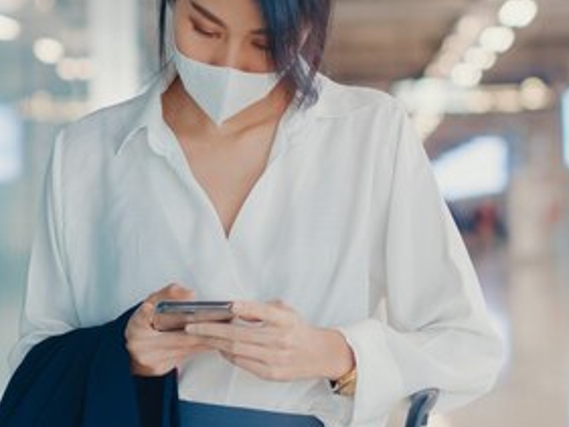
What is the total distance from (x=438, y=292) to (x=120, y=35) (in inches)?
412

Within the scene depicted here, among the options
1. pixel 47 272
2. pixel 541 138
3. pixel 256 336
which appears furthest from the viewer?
pixel 541 138

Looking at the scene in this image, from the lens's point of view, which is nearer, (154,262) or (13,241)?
(154,262)

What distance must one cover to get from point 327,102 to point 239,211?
0.48ft

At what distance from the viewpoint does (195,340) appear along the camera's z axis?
54.7 inches

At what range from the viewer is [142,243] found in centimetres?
155

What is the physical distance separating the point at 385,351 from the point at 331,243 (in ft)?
0.42

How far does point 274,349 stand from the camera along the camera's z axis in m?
1.38

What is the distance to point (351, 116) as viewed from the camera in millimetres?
1562

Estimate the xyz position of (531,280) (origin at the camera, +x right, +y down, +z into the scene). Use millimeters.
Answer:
(4843, 1310, 30393)

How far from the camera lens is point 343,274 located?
153cm

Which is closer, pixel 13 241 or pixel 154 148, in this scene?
pixel 154 148

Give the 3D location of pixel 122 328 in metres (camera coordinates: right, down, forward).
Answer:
(-0.15, 0.11, 1.45)

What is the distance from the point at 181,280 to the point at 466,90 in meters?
38.8

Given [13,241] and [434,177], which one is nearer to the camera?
[434,177]

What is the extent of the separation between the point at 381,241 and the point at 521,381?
1060 centimetres

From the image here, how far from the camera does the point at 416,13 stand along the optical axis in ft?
84.1

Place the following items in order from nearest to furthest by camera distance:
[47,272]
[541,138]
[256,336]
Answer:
[256,336], [47,272], [541,138]

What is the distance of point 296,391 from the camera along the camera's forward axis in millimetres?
1534

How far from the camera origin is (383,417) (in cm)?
158

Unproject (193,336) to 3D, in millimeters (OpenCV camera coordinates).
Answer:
(-82, 111, 1382)

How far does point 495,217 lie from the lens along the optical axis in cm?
4988

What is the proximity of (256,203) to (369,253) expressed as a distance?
0.44ft
